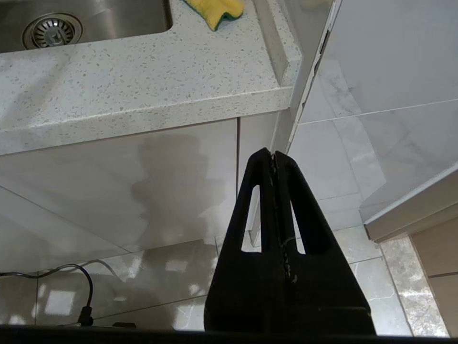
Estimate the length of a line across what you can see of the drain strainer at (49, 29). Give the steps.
Real size ≈ 11.3 cm
Edges: (23, 33), (81, 26)
Size in the image = √((81 - 23)² + (33 - 26)²) = 58 px
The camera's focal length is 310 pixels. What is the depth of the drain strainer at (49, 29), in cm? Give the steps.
Depth = focal length · real size / size in the image = 310 · 11.3 / 58 = 60.4 cm
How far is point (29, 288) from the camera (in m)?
1.188
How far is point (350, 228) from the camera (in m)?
1.235
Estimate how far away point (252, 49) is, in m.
0.347
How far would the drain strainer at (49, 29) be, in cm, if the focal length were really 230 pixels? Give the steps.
Depth = focal length · real size / size in the image = 230 · 11.3 / 58 = 44.8 cm
